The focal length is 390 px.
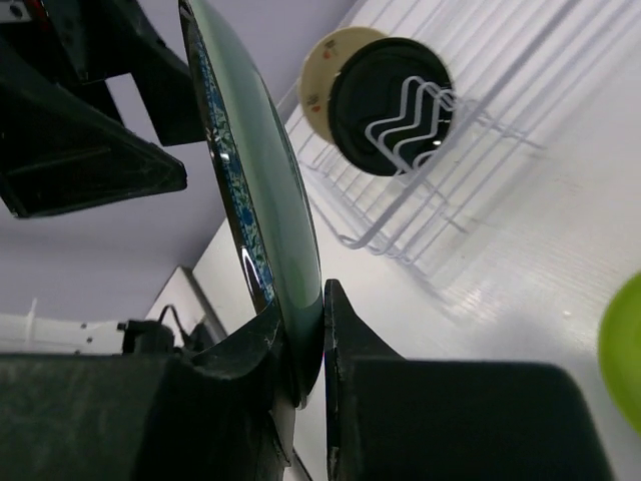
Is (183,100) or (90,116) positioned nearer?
(90,116)

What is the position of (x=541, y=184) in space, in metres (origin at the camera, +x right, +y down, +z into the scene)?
(0.200, -0.056, 0.360)

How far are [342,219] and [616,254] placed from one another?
1.043 feet

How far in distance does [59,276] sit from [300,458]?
0.579m

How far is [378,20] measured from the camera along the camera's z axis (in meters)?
0.680

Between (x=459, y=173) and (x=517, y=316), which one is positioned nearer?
(x=517, y=316)

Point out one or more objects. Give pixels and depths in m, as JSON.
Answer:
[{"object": "dark plate", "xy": [386, 100], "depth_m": 0.415}, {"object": "small tan plate", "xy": [326, 70], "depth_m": 0.493}, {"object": "rack", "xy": [471, 150], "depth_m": 0.429}]

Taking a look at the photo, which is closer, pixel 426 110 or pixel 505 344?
pixel 505 344

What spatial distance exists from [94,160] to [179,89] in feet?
0.301

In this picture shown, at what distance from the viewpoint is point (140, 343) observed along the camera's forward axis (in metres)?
0.501

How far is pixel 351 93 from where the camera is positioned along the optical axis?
0.414 m

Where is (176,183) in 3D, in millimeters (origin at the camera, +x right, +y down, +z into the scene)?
(-66, -27, 173)

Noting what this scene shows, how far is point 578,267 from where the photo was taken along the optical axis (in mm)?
312

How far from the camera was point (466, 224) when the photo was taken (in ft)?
1.308

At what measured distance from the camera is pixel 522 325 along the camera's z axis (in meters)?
0.324

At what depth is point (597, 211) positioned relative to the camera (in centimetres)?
31.8

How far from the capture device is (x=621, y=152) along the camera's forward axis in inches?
12.71

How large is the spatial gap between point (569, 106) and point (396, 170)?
17.8 cm
